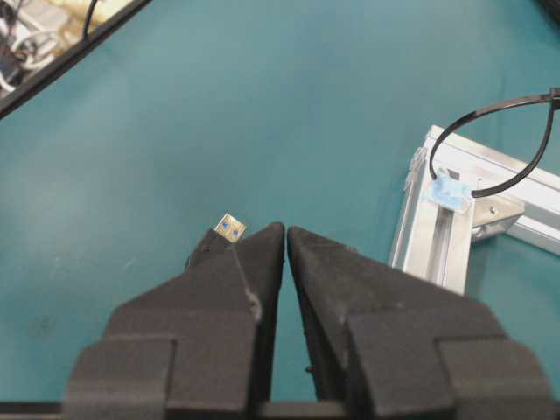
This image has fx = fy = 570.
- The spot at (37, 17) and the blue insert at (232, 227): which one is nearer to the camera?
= blue insert at (232, 227)
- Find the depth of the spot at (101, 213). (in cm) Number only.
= 25.9
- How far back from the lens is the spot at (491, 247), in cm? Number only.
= 30.7
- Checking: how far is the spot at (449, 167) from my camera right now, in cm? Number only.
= 29.6
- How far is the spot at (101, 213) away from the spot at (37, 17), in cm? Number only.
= 145.8
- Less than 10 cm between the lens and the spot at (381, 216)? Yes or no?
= No.
